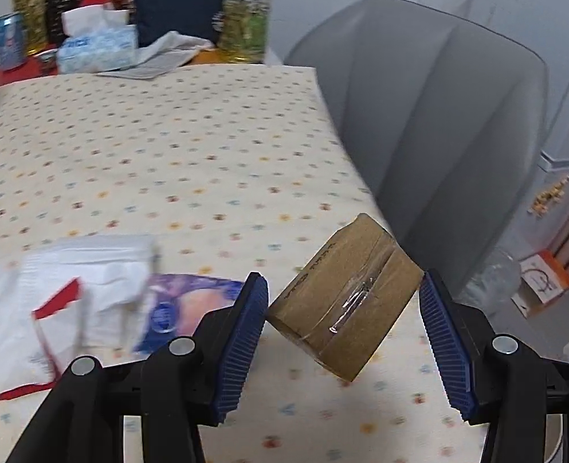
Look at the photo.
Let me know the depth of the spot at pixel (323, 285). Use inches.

4.1 in

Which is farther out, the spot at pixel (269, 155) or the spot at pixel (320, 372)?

the spot at pixel (269, 155)

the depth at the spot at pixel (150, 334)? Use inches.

7.4 in

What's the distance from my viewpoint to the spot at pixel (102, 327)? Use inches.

7.2 in

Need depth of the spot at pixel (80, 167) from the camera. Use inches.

12.0 in

